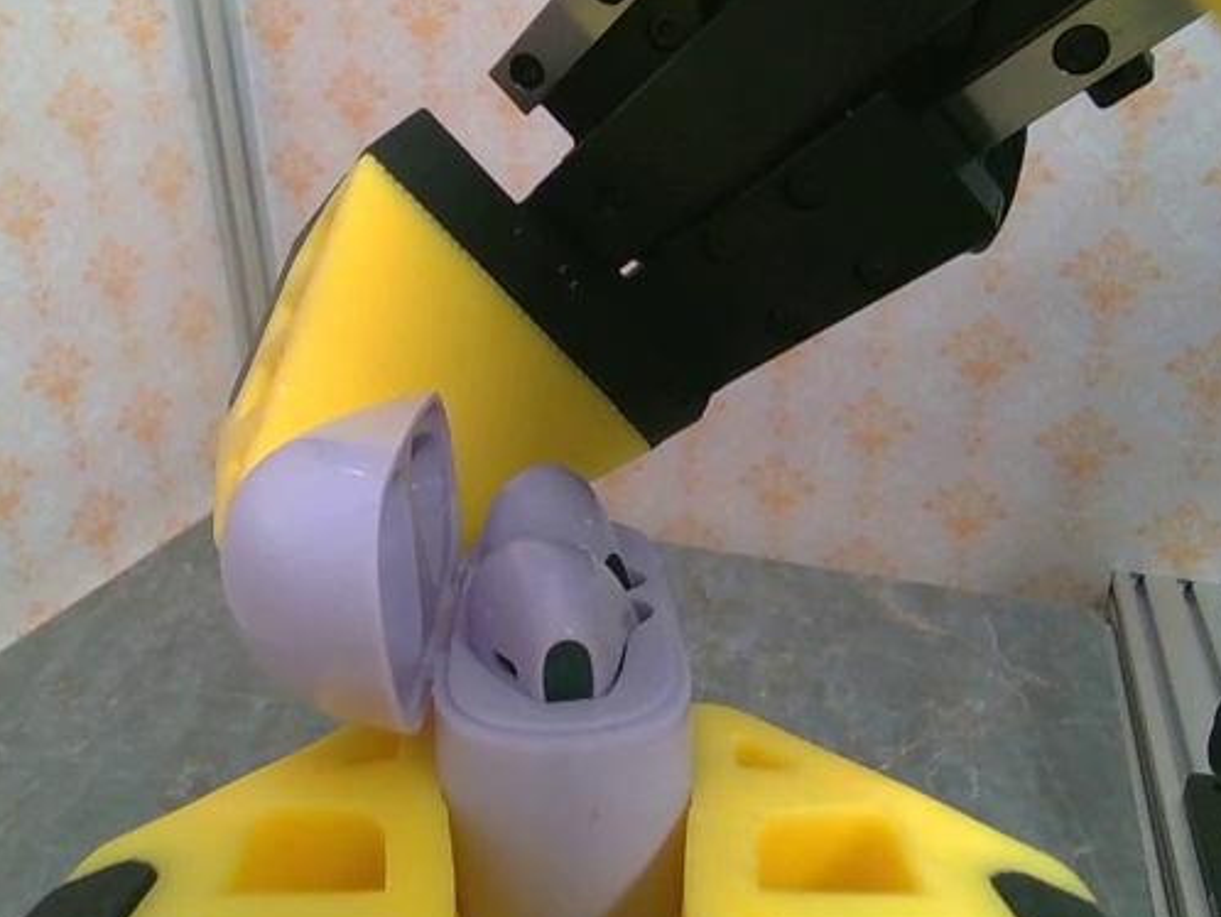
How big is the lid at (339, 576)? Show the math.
Actual size ≈ 2.3 cm
Edge pixels: (339, 420), (339, 717)
Size in pixels = 717 − 420 = 297 px
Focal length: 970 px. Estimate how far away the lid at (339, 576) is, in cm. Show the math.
Distance = focal length × actual size / size in pixels = 970 × 2.3 / 297 = 7.5 cm
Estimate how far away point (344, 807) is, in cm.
6.9
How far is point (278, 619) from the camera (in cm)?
6.9
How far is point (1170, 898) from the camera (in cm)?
44.4
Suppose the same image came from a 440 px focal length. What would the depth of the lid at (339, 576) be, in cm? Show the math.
Distance = focal length × actual size / size in pixels = 440 × 2.3 / 297 = 3.4 cm
